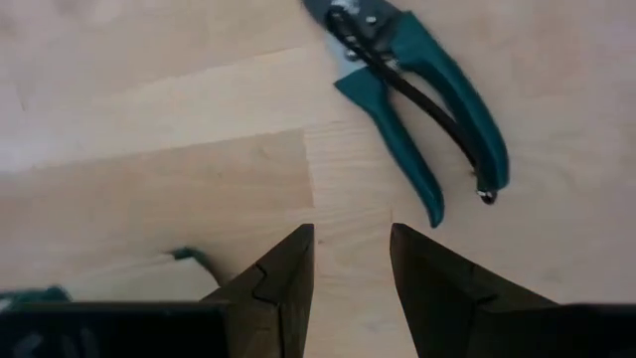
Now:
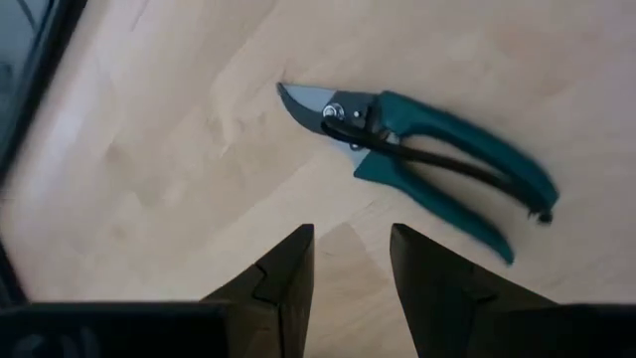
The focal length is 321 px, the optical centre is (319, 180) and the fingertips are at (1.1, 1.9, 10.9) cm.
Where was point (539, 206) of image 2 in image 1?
[492, 183]
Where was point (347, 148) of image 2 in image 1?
[338, 52]
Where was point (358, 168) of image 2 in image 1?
[341, 79]
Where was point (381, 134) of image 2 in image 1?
[383, 55]
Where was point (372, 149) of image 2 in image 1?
[368, 65]
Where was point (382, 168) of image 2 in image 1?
[367, 90]
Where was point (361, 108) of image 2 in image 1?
[378, 16]
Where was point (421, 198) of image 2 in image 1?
[390, 136]
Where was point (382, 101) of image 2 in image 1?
[401, 21]
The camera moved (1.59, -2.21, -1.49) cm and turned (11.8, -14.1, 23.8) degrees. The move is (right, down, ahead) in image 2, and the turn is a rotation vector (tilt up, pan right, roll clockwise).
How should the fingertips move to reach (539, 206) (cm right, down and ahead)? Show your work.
In image 1: (492, 183)
Lens distortion: small
Without the rotation = (492, 183) rotated by (-11.8, 14.1, -23.8) degrees = (607, 153)
Shift in x = 607 - 539 = 68 px
Pixels from centre = 607 - 319 = 288 px
Depth = (focal length * move right - pixels from centre * move ahead) / shift = (321 * 1.59 - 288 * (-1.49)) / 68 = (510.39 - (-429.12)) / 68 = 939.51 / 68 = 13.8 cm
Right of the camera = (x - centre x) * depth / focal length = (539 - 319) * 13.8 / 321 = 9.5 cm
Down from the camera = (y - centre y) * depth / focal length = (206 - 180) * 13.8 / 321 = 1.1 cm
Offset = (right, down, depth) - fingertips = (9.5, 1.1, 13.8) - (1.1, 1.9, 10.9) = (8.4, -0.8, 2.9) cm
Between the fingers? no
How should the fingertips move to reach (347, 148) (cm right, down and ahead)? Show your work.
In image 1: (338, 52)
Lens distortion: small
Without the rotation = (338, 52) rotated by (-11.8, 14.1, -23.8) degrees = (375, 107)
Shift in y = 107 - 148 = -41 px
Pixels from centre = 107 - 180 = -73 px
Depth = (focal length * move down - pixels from centre * move ahead) / shift = (321 * (-2.21) - (-73) * (-1.49)) / (-41) = (-709.41 - 108.77) / (-41) = -818.18 / (-41) = 20.0 cm
Right of the camera = (x - centre x) * depth / focal length = (347 - 319) * 20.0 / 321 = 1.7 cm
Down from the camera = (y - centre y) * depth / focal length = (148 - 180) * 20.0 / 321 = -2.0 cm
Offset = (right, down, depth) - fingertips = (1.7, -2.0, 20.0) - (1.1, 1.9, 10.9) = (0.6, -3.9, 9.1) cm
Between the fingers? no
